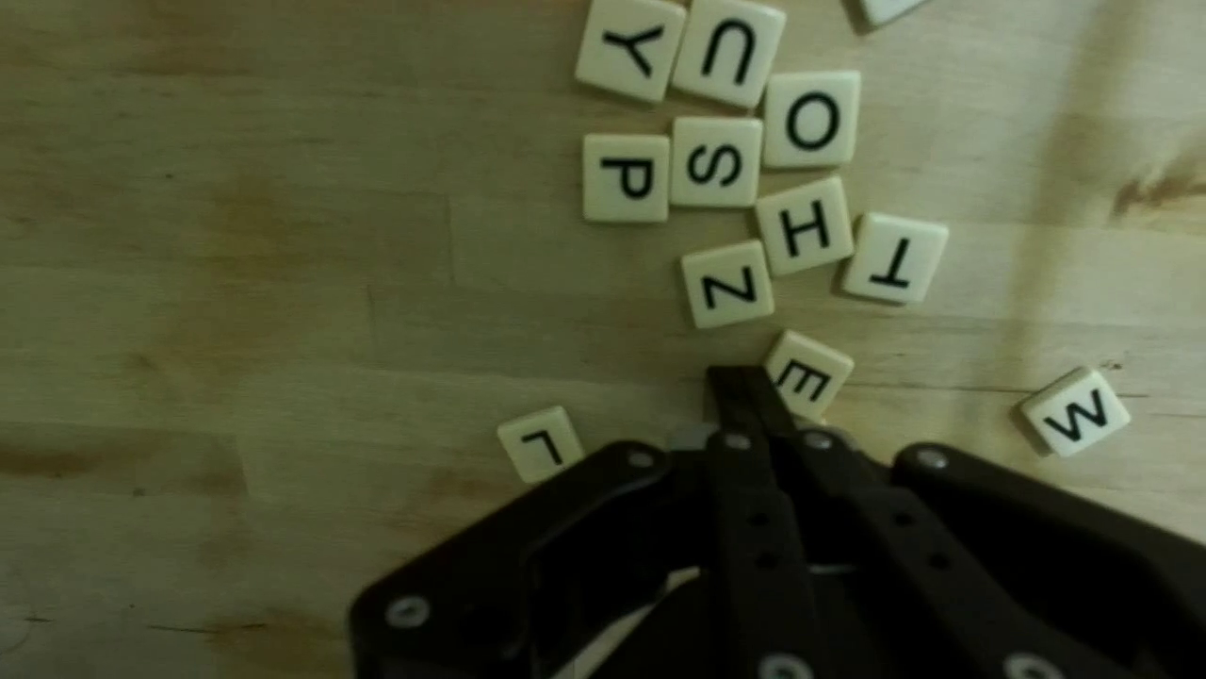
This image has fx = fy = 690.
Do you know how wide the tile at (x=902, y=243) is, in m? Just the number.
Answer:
0.019
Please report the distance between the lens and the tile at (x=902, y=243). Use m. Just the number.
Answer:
0.153
